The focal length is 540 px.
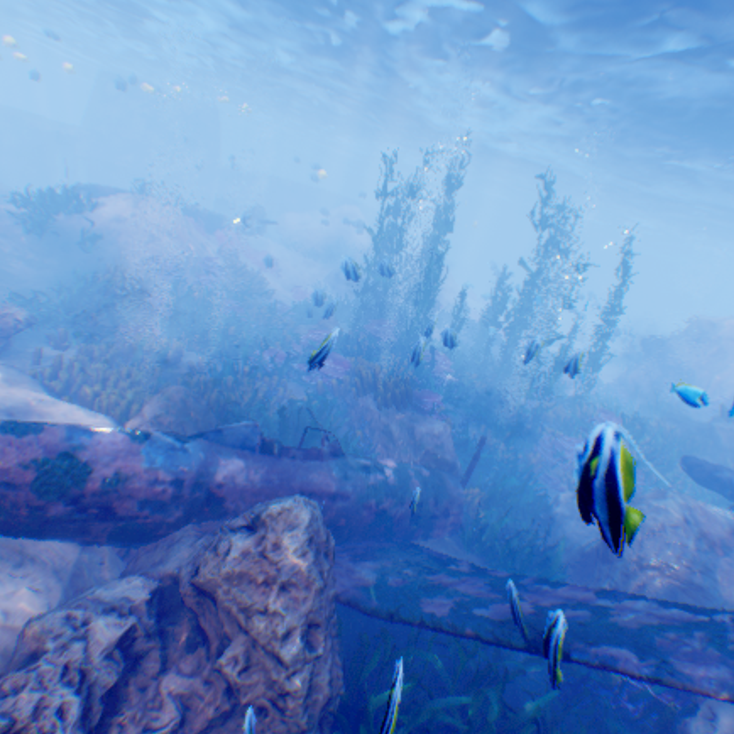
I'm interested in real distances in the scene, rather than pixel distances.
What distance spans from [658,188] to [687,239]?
24706 mm

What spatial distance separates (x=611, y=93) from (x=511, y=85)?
4.54 m

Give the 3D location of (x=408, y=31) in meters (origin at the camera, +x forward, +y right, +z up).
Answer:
(20.34, 1.66, 13.28)

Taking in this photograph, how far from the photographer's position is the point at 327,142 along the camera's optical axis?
62780 mm

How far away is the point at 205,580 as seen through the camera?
544 cm

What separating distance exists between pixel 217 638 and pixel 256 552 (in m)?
1.09

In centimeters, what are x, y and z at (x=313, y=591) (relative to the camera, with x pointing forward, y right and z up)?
(543, -49, -213)

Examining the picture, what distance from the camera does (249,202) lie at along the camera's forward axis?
4558cm

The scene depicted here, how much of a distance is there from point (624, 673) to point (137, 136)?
49261 mm

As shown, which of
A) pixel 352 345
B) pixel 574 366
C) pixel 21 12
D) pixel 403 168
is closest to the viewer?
pixel 574 366

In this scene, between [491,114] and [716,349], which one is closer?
[716,349]

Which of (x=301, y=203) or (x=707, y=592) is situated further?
(x=301, y=203)

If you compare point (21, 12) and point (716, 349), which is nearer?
point (716, 349)

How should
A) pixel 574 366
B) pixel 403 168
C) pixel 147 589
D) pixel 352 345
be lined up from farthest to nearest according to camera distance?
1. pixel 403 168
2. pixel 352 345
3. pixel 574 366
4. pixel 147 589

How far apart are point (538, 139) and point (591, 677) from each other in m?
30.8

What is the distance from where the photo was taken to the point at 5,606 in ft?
18.8

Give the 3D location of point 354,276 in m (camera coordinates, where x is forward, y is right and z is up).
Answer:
(11.84, -0.25, 2.03)

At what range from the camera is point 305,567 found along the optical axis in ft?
17.6

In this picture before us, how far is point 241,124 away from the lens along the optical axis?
69.7 metres

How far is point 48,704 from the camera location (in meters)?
4.41

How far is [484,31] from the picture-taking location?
716 inches

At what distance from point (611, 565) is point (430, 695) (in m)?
4.53

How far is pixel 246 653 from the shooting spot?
532cm
